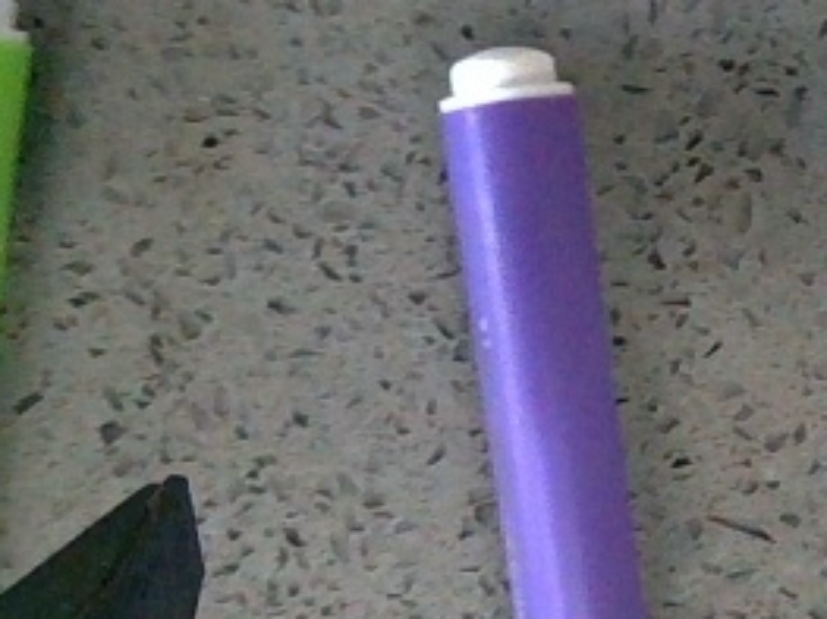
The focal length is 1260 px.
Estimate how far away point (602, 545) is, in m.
0.142
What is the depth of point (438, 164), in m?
0.148
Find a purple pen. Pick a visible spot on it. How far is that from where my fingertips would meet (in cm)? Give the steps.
Where the fingertips would meet: at (685, 533), depth ≈ 10.2 cm
Purple pen: at (507, 111), depth ≈ 13.4 cm
Ahead = object depth - fingertip depth = 13.4 - 10.2 = 3.2 cm
Right of the fingertips ≈ -1.6 cm
Down from the fingertips ≈ -3.8 cm
Distance = √(ahead² + right² + down²) = √(3.2² + (-1.6)² + (-3.8)²) = 5.2 cm
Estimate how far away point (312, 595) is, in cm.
15.1
